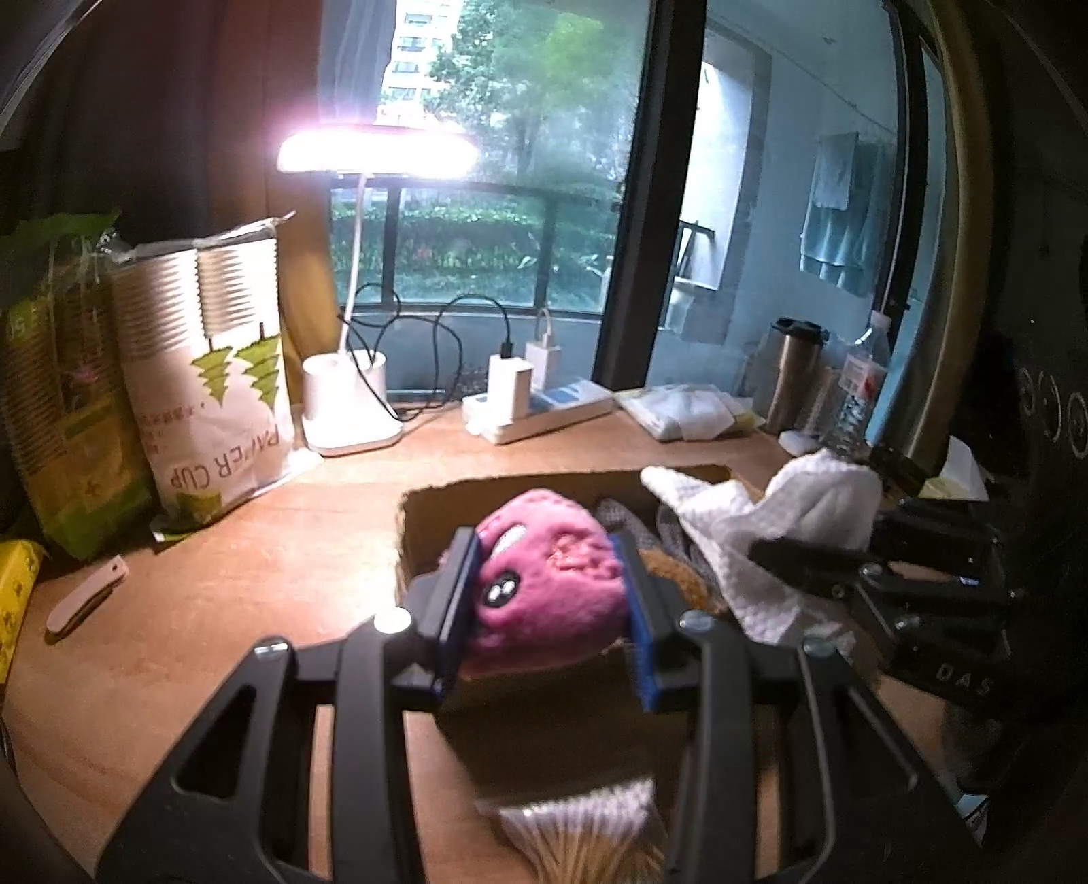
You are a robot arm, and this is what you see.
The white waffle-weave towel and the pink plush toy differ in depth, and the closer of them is the pink plush toy.
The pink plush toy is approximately 36 millimetres in width.
